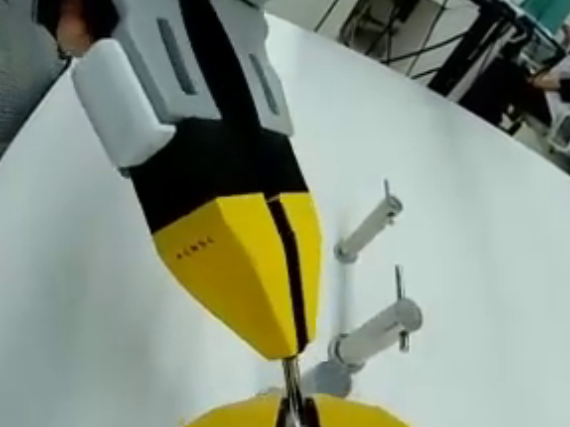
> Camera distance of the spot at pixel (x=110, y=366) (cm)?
19.0cm
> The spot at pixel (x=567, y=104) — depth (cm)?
194.6cm
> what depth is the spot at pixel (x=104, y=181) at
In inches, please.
10.0in
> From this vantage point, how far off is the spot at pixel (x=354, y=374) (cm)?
24.8cm
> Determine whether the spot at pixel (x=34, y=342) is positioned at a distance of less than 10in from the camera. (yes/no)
Yes
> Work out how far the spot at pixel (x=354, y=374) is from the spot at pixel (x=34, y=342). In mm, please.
187mm
